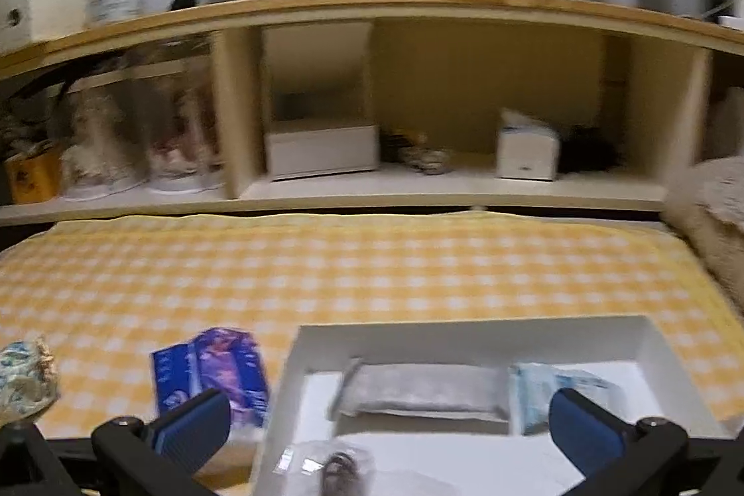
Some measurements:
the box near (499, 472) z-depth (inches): 13.0
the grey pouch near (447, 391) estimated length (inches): 5.3
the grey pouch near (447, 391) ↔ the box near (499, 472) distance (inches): 3.1
